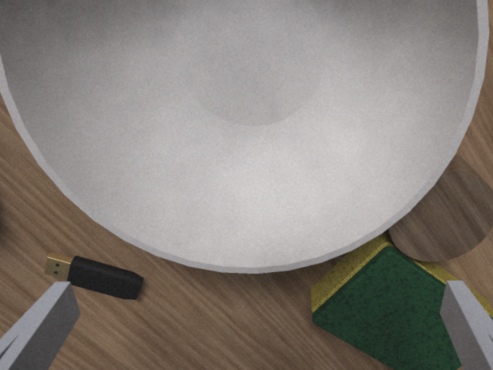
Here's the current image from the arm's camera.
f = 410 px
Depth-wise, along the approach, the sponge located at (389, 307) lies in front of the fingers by six centimetres.
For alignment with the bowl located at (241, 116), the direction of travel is left.
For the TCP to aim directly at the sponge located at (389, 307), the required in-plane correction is six centimetres right and six centimetres down.
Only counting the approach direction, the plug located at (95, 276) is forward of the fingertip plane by eight centimetres.
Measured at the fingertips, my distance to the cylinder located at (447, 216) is ten centimetres.
